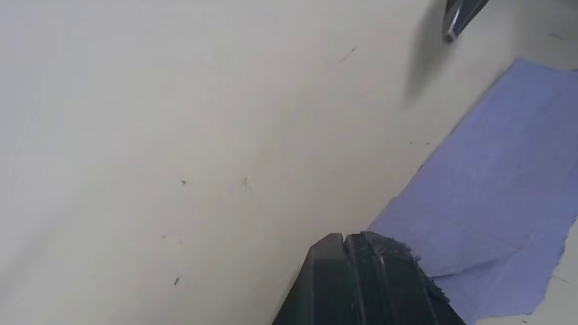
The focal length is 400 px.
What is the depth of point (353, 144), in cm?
12.4
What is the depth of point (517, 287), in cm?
9.9
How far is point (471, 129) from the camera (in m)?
0.125
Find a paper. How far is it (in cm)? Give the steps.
Location: (487, 212)
Edge pixels: (466, 116), (576, 213)
Span in the image = sqrt((576 - 466)**2 + (213 - 116)**2) = 147 px
True span ~ 4.3 cm
Depth = focal length * true span / span in the image = 400 * 4.3 / 147 = 11.7 cm
